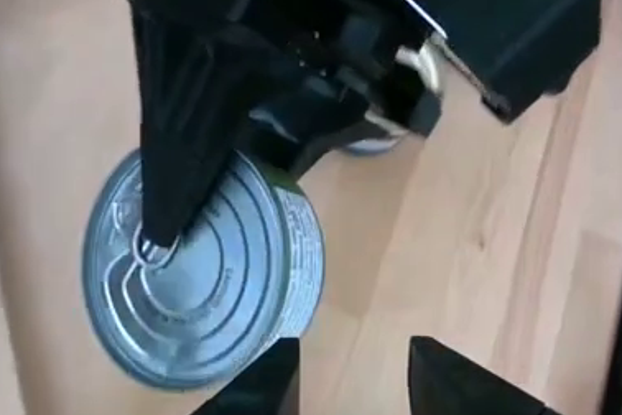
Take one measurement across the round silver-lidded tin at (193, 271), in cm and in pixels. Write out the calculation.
Physical size ≈ 8.7 cm
Edge pixels: (82, 266), (324, 278)
Size in the image = √((324 − 82)² + (278 − 266)²) = 242 px
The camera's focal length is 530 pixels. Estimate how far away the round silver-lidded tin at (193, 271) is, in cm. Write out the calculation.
Distance = focal length × physical size ÷ size in the image = 530 × 8.7 ÷ 242 = 19.1 cm
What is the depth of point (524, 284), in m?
0.374
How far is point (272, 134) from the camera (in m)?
0.195
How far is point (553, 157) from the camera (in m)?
0.403
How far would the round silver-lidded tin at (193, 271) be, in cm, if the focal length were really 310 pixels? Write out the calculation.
Distance = focal length × physical size ÷ size in the image = 310 × 8.7 ÷ 242 = 11.1 cm
